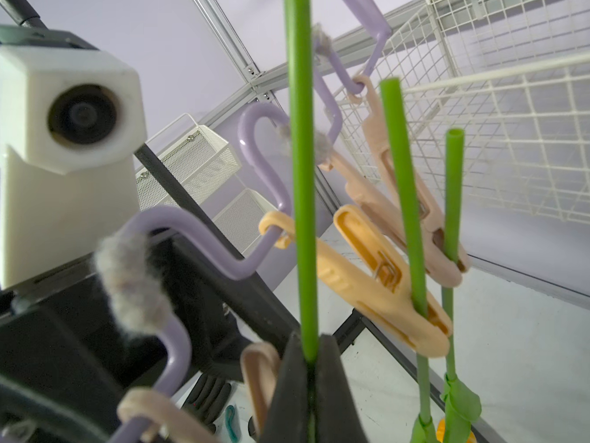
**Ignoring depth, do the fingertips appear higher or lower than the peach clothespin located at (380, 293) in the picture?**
The fingertips are lower in the picture.

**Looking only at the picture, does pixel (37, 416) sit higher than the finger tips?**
No.

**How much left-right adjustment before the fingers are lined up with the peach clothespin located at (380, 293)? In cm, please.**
Maybe 2.3 cm right.

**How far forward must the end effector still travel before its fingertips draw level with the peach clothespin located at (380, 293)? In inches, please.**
Roughly 0.4 in ahead of the tips.

